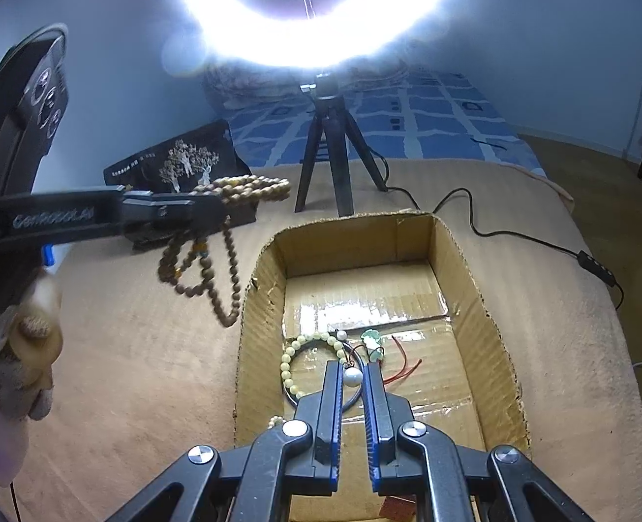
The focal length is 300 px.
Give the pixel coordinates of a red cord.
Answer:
(402, 372)

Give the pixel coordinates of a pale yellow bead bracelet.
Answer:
[296, 355]

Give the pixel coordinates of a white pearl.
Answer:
(351, 377)

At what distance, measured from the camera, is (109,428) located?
23.3cm

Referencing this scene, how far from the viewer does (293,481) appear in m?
0.059

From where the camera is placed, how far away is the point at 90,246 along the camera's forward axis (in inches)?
20.23

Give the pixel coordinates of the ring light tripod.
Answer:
[336,153]

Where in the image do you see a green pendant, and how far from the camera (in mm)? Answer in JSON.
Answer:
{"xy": [373, 342], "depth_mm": 251}

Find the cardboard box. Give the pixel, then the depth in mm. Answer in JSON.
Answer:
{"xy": [493, 342], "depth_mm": 180}

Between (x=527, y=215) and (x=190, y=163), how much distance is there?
1.547 feet

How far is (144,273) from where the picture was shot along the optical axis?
1.327 feet

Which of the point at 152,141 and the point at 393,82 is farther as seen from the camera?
the point at 393,82

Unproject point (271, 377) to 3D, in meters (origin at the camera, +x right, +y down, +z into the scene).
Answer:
(-0.041, 0.093, 0.229)

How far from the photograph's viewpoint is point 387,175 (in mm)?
459

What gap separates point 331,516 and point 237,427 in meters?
0.095

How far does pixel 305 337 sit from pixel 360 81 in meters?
0.966

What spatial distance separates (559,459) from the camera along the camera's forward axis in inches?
5.59

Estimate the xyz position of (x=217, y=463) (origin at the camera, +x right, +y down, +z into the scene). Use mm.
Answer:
(-27, 48, 58)

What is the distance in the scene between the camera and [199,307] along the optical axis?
1.090ft

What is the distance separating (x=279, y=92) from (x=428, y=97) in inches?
20.36

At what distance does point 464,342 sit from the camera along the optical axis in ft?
0.727

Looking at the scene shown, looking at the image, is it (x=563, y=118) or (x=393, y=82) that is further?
(x=563, y=118)

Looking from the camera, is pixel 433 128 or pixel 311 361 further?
pixel 433 128
